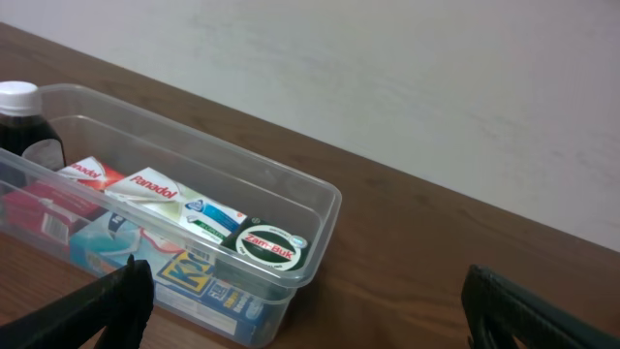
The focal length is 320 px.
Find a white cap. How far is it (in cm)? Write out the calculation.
Location: (20, 98)
Edge pixels: (20, 81), (20, 115)
Size in the image = 115 - 81 = 34 px
True size: about 3.0 cm
Distance from the camera = focal length * true size / size in the image = 320 * 3.0 / 34 = 28.2 cm
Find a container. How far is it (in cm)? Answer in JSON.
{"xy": [108, 130], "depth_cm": 34.8}
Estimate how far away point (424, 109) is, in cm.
54.6
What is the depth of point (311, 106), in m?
0.602
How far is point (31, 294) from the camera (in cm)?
24.7
